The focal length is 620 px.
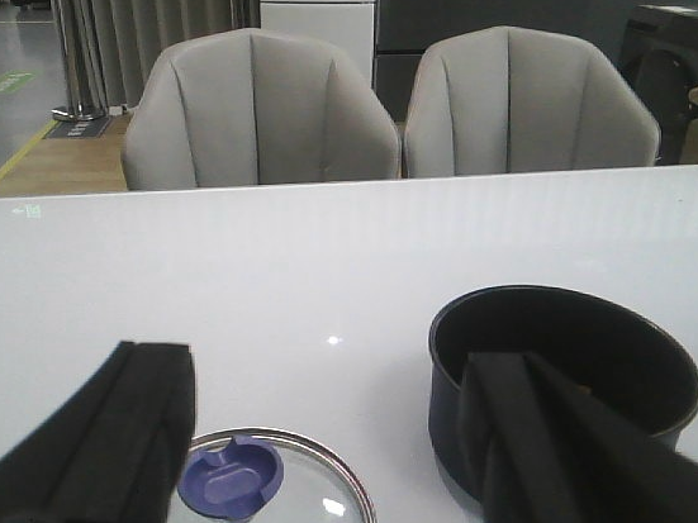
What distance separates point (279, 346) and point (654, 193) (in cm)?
63.0

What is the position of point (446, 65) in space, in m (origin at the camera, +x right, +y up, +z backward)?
(0.185, 0.373, -1.180)

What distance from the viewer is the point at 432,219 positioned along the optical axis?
2.688 ft

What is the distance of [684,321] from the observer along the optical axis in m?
0.621

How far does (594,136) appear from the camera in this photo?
1200 mm

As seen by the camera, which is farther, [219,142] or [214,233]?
[219,142]

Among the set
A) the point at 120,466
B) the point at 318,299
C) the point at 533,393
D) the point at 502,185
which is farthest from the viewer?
the point at 502,185

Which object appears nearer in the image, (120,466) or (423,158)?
(120,466)

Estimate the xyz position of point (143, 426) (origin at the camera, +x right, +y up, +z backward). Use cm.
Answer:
(-2.9, -2.3, -8.7)

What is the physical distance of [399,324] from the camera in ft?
1.973

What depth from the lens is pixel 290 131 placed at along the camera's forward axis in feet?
3.789

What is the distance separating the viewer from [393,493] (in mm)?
427

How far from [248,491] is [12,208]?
631 mm

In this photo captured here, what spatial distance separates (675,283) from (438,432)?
39.7cm

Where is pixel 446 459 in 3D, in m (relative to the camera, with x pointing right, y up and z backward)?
(0.067, -0.135, -0.433)

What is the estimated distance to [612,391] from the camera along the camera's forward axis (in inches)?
18.77

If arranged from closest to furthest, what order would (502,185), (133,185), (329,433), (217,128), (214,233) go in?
1. (329,433)
2. (214,233)
3. (502,185)
4. (133,185)
5. (217,128)

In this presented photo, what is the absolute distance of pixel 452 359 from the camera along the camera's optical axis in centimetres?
48.9

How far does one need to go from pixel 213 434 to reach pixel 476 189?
23.13 inches

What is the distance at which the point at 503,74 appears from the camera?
1226 millimetres

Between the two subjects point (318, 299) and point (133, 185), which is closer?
point (318, 299)

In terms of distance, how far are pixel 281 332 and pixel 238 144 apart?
0.648m

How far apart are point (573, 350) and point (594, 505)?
0.438 metres
